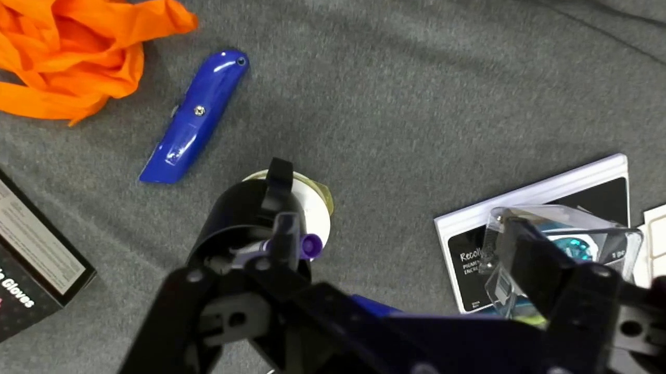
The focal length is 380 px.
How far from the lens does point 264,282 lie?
0.107 metres

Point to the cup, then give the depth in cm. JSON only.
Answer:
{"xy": [223, 207], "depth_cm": 27.0}

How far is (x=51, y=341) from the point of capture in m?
0.396

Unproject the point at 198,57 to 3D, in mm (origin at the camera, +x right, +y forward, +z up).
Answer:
(-111, 316, 109)

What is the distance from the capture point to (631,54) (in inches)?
14.01

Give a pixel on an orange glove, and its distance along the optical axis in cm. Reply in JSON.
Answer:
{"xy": [77, 56], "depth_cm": 25.7}

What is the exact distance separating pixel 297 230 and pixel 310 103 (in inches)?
8.60

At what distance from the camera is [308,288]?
9.7 cm

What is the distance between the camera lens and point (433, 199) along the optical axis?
1.272ft

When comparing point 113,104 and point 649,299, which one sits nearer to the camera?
point 649,299

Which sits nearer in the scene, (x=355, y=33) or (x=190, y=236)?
(x=355, y=33)

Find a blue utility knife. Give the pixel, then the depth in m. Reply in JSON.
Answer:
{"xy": [194, 122], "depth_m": 0.321}

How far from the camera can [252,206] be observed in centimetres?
25.7

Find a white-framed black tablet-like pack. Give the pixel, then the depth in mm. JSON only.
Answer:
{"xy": [531, 200], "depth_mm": 395}

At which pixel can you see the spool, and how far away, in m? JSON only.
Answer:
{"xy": [318, 210], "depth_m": 0.350}

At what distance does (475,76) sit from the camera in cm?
34.7

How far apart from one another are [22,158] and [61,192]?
40 millimetres

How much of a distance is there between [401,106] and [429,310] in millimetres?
238

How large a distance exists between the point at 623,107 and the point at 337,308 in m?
0.417

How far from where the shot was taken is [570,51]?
348 mm

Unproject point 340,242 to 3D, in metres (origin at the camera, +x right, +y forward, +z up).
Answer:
(0.008, 0.394, -0.055)

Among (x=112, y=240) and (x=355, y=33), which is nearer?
(x=355, y=33)
